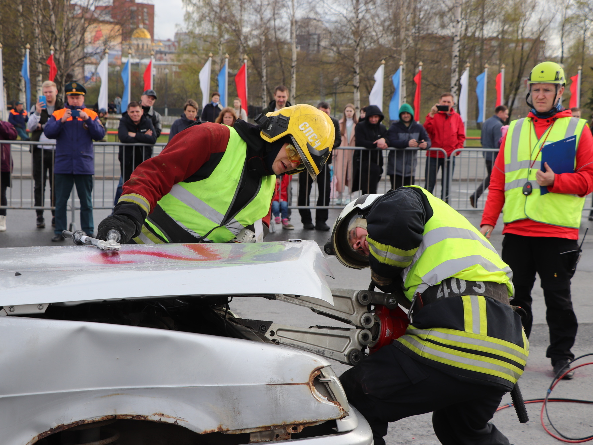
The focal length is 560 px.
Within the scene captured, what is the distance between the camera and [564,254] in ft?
12.0

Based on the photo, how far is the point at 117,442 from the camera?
6.04 ft

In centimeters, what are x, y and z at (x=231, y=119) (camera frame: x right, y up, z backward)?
(-90, 143, -777)

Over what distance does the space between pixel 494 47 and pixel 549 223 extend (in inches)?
1446

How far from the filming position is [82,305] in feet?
6.36

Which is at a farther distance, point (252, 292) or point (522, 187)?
point (522, 187)

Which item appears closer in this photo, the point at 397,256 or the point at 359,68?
the point at 397,256

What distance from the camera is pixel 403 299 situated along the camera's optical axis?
2.52 m

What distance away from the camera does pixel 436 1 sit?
31207mm

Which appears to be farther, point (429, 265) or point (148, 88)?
point (148, 88)

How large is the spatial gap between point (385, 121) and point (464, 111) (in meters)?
27.0

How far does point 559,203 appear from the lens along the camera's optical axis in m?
3.71

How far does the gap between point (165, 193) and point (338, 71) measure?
1262 inches

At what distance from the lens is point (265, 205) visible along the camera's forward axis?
2.96 m

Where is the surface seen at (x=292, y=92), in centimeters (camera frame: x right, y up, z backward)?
(-23, 673, -2902)

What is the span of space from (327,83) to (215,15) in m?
8.54

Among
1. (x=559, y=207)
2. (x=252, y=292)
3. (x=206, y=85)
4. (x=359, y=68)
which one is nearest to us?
(x=252, y=292)

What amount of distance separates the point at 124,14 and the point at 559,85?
29.2 meters

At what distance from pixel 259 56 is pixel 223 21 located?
3.53 meters

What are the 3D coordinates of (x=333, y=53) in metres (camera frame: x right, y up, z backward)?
(2.40, 10.85, -35.98)

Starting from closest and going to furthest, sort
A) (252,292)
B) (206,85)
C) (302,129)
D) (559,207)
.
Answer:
(252,292) < (302,129) < (559,207) < (206,85)

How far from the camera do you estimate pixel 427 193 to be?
7.83ft

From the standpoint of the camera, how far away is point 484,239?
2.36 meters
